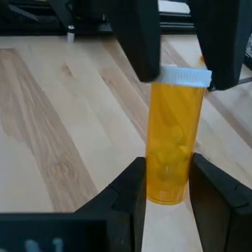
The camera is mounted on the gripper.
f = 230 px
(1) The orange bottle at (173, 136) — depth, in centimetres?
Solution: 9.6 cm.
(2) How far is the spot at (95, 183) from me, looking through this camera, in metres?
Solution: 0.254 m.
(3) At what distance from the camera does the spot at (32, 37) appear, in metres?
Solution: 0.388 m.
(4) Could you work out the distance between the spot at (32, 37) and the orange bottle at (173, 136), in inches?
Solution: 14.7 in.
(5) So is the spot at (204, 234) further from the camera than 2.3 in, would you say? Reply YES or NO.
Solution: YES.
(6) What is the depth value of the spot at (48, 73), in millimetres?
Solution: 344 mm.
